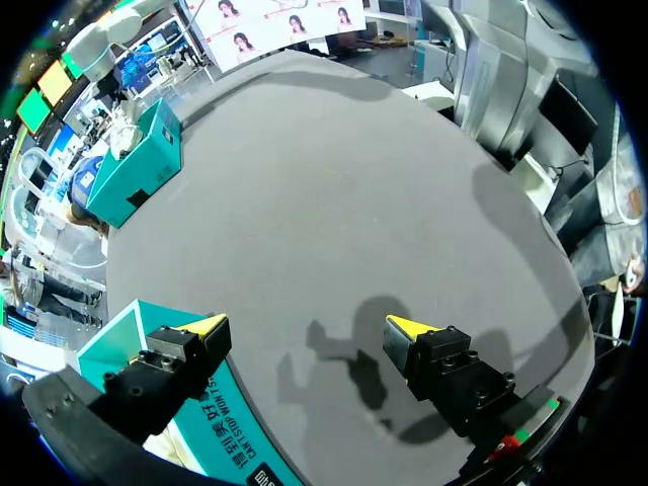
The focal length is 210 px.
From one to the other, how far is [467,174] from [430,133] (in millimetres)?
122

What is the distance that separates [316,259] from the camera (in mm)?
300

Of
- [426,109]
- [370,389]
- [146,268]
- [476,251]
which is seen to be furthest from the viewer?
[426,109]

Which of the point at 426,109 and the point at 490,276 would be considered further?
the point at 426,109

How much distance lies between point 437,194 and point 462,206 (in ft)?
0.152

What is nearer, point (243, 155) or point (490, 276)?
point (490, 276)

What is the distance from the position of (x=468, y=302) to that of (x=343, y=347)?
0.182 meters

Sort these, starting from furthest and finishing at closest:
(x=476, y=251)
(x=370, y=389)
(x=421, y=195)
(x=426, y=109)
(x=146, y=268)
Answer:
(x=426, y=109), (x=146, y=268), (x=421, y=195), (x=476, y=251), (x=370, y=389)

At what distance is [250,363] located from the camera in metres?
0.256

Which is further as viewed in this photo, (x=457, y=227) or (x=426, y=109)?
(x=426, y=109)

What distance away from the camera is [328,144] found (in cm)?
38.8

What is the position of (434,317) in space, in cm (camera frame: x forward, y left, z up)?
(23.6, -15.5, -10.0)

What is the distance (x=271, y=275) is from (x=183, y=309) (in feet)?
0.587

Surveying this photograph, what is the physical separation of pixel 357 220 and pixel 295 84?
518 millimetres

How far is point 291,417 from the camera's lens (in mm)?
215

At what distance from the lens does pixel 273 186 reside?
1.210 ft

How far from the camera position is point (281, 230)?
1.082ft

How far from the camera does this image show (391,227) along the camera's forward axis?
297 mm

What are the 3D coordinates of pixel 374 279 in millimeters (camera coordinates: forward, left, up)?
(273, -77, -52)

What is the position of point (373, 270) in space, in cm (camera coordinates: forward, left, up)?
(27.9, -7.7, -4.0)

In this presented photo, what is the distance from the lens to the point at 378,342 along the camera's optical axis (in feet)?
0.787

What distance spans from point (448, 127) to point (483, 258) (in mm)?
304

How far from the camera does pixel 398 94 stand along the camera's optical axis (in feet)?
1.409
